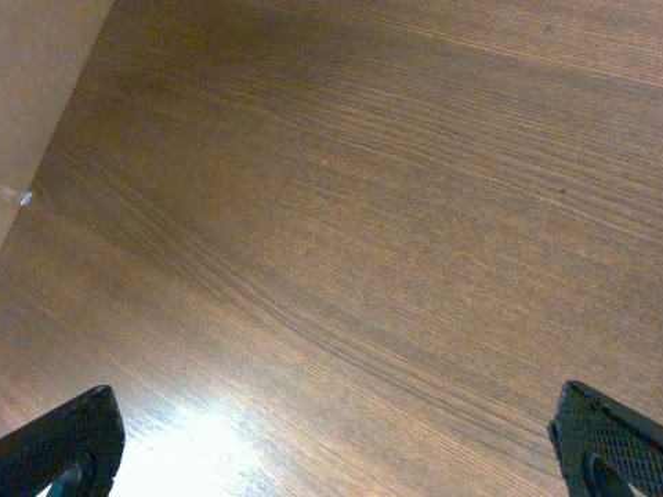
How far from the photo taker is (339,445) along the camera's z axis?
0.341 metres

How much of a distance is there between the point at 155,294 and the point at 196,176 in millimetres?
122

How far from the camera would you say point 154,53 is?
1.642 feet

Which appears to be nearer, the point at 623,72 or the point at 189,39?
the point at 623,72

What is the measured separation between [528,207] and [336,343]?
178 millimetres

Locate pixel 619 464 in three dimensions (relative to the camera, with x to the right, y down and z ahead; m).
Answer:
(0.048, 0.036, 0.073)

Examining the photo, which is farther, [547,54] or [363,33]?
[363,33]

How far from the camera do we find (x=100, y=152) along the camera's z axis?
1.647 ft

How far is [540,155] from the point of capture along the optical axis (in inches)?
12.86

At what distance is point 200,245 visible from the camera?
16.76 inches

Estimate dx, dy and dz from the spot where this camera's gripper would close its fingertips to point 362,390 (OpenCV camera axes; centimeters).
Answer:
(2.2, 7.4, 24.7)

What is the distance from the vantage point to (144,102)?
0.491 metres

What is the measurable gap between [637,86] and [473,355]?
0.225 m

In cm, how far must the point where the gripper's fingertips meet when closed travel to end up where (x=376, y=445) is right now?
26.3

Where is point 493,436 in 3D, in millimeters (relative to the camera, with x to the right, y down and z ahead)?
(111, 129, 303)

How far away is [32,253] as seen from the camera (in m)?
0.513

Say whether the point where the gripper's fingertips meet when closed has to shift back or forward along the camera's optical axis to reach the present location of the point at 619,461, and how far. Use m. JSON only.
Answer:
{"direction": "back", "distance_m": 0.022}

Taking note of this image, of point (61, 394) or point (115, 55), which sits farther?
point (115, 55)

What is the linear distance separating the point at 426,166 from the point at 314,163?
9.9 cm

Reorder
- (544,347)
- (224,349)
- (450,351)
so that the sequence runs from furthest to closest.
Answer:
(224,349) > (450,351) > (544,347)

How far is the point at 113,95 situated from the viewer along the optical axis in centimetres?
51.1

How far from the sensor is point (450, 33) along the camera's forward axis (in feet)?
1.220

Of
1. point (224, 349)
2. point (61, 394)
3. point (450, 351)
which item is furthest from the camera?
point (61, 394)

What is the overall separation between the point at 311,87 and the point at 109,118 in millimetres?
248

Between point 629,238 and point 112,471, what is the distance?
0.323 m

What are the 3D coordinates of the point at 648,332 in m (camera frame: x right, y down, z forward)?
(0.204, 0.054, 0.281)

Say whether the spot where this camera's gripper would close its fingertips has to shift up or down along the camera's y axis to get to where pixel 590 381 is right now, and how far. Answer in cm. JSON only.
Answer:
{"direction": "down", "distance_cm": 5.4}
